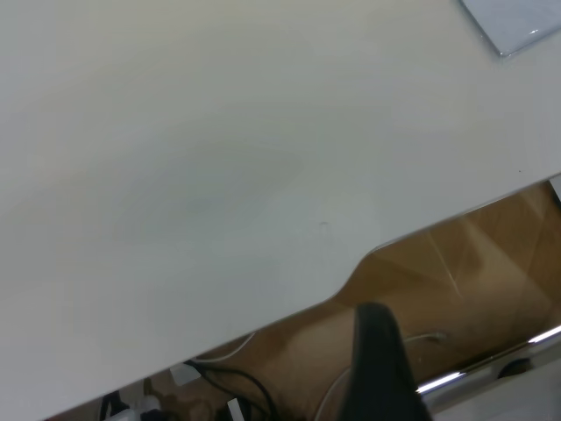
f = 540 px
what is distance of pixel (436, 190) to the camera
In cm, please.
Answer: Roughly 44 cm
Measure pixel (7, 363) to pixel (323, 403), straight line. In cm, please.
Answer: Roughly 89 cm
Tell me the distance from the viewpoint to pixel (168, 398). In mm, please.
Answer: Roughly 1183 mm
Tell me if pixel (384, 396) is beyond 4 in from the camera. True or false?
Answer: False
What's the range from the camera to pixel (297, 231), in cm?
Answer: Roughly 43 cm
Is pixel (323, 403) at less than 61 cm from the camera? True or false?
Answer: False
